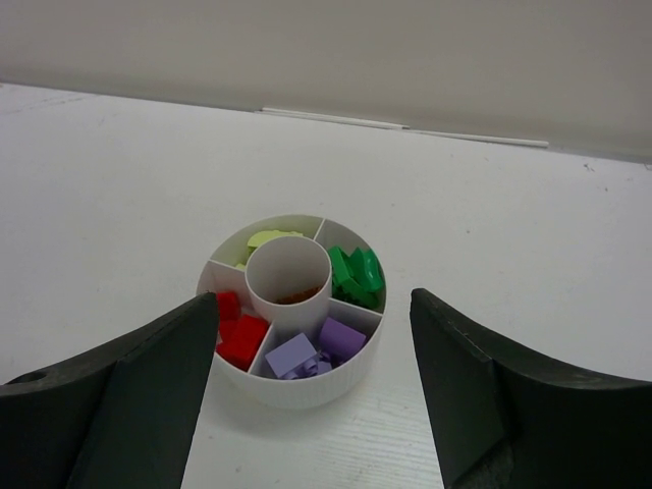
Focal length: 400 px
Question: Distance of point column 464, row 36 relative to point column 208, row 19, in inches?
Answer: I'd say 13 in.

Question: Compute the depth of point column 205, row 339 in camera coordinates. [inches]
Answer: Roughly 5 in.

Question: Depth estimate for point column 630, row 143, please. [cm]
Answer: 55 cm from the camera.

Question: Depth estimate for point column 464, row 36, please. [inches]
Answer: Roughly 19 in from the viewpoint.

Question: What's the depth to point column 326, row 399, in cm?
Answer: Looks like 32 cm.

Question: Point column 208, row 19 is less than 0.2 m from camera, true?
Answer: No

